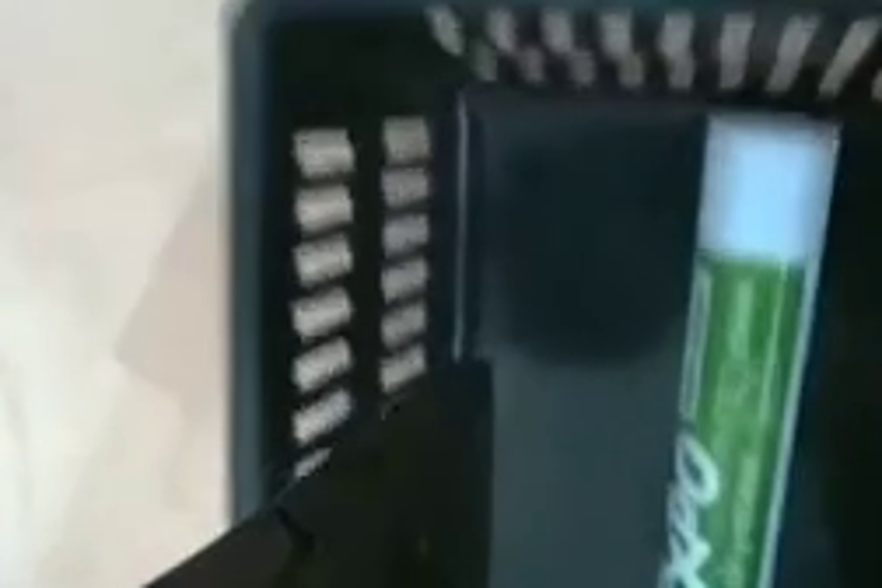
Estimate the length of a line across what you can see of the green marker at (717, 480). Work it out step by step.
Actual size: about 1.5 cm
Edges: (674, 475), (785, 488)
Size in pixels = sqrt((785 - 674)^2 + (488 - 475)^2) = 112 px
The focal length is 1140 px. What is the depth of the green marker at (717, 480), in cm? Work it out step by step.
Depth = focal length * actual size / size in pixels = 1140 * 1.5 / 112 = 15.3 cm
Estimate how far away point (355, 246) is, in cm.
15.3
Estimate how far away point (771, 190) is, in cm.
14.6
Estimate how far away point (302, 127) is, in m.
0.14
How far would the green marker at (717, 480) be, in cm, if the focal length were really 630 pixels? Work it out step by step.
Depth = focal length * actual size / size in pixels = 630 * 1.5 / 112 = 8.4 cm
